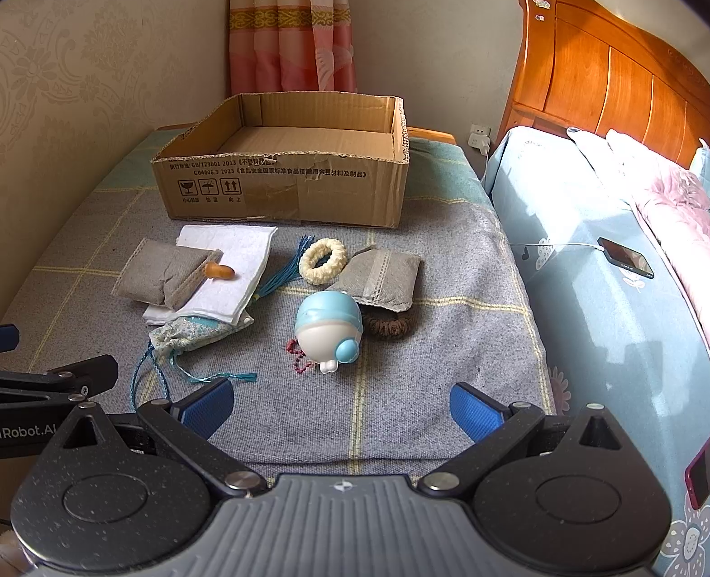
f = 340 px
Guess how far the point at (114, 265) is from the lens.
282 mm
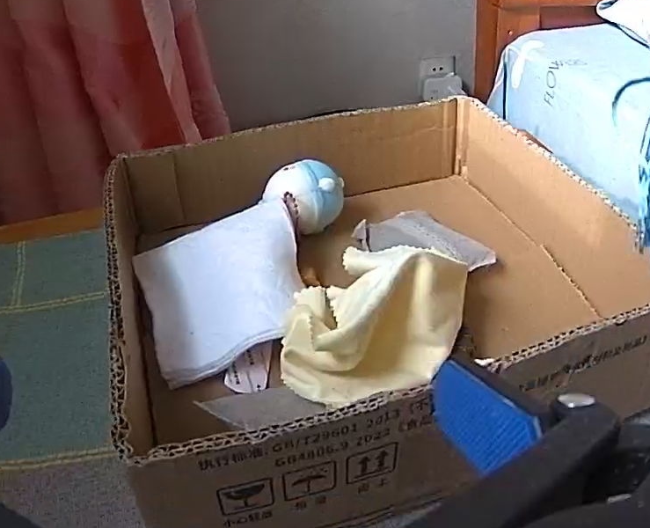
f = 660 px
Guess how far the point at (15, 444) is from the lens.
293 mm
